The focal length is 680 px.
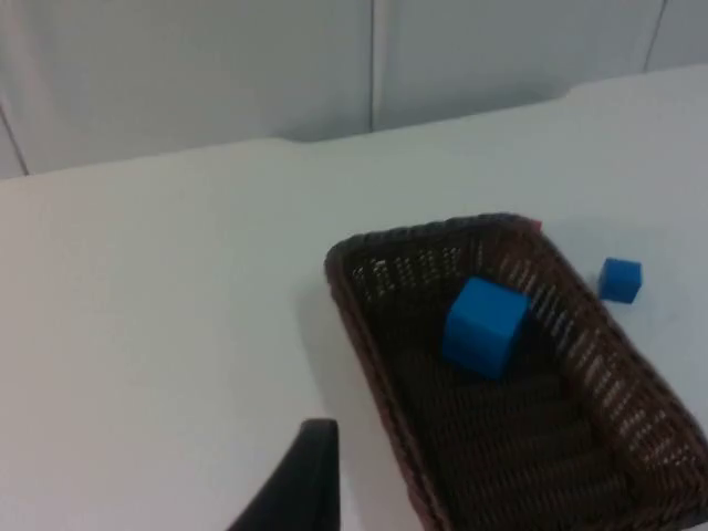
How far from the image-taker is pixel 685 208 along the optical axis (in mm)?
721

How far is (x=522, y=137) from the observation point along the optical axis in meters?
0.825

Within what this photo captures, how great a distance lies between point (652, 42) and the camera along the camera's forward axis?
36.44 inches

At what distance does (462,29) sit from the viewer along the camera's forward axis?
2.646ft

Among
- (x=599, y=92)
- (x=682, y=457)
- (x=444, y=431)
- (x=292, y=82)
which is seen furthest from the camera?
(x=599, y=92)

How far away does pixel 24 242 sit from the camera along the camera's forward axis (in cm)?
65.9

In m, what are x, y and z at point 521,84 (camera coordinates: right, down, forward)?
(0.215, -0.254, 0.898)

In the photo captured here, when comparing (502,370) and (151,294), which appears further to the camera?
(151,294)

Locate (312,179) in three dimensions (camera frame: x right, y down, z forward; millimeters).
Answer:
(-51, -108, 749)

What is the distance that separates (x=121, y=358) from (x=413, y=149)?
1.369ft

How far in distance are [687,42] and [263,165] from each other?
0.622 meters

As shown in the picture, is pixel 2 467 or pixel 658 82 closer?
pixel 2 467

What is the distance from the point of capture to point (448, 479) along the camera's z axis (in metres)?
0.469

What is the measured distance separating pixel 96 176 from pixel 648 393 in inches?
23.17

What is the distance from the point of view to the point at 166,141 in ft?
2.530

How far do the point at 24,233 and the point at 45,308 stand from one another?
115mm

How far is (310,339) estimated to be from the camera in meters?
0.572

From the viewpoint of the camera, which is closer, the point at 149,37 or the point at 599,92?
the point at 149,37

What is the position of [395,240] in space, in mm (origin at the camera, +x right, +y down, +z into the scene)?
(31, -31, 569)

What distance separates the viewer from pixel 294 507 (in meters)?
0.114

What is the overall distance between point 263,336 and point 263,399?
0.218ft

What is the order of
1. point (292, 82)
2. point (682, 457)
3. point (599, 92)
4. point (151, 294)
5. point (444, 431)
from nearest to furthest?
point (682, 457) → point (444, 431) → point (151, 294) → point (292, 82) → point (599, 92)

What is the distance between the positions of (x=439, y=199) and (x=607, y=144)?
240 millimetres
